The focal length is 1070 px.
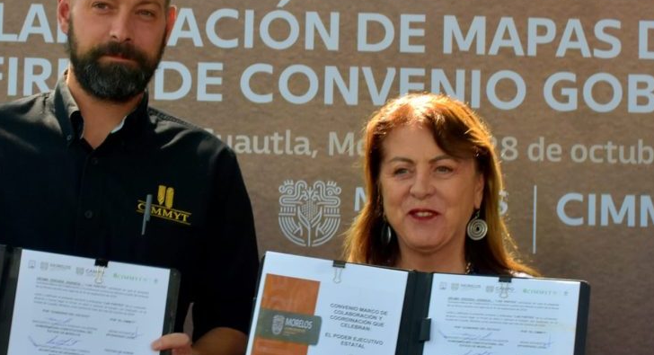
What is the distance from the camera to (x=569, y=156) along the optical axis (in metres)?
3.41

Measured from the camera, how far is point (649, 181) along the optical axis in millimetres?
3408

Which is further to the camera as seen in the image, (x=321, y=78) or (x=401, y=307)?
(x=321, y=78)

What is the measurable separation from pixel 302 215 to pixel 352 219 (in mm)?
158

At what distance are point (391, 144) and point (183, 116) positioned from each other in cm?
111

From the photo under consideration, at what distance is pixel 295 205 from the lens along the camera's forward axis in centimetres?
336

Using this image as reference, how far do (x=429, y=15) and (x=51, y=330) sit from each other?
1.84 m

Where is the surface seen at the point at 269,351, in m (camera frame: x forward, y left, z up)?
(2.01, 0.11, -0.33)

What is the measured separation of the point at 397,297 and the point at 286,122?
1.41m

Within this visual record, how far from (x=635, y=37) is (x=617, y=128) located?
0.30 metres

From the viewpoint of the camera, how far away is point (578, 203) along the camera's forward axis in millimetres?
3400

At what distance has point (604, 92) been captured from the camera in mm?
3426

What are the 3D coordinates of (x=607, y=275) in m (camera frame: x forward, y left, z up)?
(3.39, -0.87, -0.31)

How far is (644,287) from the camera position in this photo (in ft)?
11.1

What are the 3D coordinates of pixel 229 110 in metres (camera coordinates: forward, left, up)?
(3.37, 0.31, 0.21)

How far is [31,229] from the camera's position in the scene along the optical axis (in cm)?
229

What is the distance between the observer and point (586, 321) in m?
2.02

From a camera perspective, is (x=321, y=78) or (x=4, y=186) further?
(x=321, y=78)

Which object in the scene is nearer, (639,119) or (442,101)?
(442,101)

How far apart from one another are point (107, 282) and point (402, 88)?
1.61 metres

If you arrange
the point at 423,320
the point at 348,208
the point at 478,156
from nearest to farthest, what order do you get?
the point at 423,320 → the point at 478,156 → the point at 348,208

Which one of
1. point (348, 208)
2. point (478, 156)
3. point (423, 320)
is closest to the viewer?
point (423, 320)

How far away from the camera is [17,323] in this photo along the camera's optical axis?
199 cm
